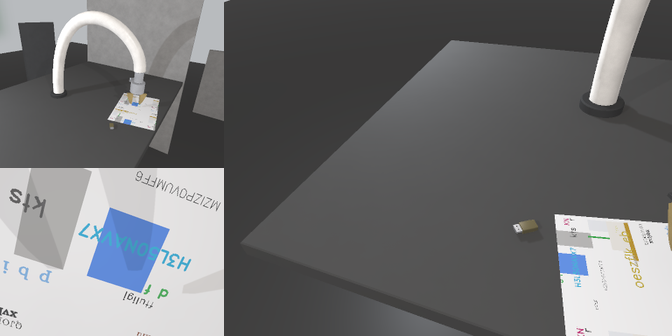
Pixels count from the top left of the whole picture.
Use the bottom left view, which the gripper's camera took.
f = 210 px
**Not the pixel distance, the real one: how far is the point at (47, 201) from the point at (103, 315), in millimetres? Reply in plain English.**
Going straight from the point at (47, 201) to the point at (103, 315) covers 72 mm.

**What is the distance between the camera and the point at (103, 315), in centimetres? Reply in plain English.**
The point at (103, 315) appears at a camera distance of 12.7 cm.

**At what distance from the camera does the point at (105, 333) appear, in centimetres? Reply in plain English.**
The estimated depth of the point at (105, 333) from the camera is 13.1 cm.

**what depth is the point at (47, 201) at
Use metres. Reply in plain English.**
The point at (47, 201) sits 0.108 m from the camera.

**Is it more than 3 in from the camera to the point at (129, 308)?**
yep

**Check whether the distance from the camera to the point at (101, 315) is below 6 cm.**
nope

